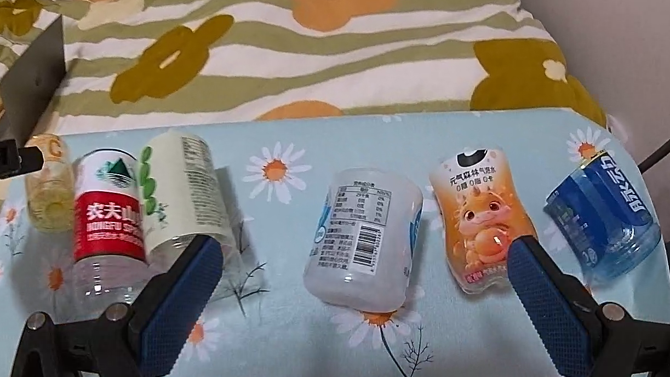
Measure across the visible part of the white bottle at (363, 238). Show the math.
Actual size ≈ 5.6 cm
Endpoints: (317, 228), (413, 250)
Apparent size = √((413 - 317)² + (250 - 228)²) = 98 px
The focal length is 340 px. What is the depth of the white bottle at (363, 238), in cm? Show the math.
Distance = focal length · actual size / apparent size = 340 · 5.6 / 98 = 19.4 cm
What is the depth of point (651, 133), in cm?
51.1
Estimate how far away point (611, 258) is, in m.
0.180
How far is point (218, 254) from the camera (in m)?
0.106
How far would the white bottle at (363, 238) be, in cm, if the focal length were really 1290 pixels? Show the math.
Distance = focal length · actual size / apparent size = 1290 · 5.6 / 98 = 73.7 cm
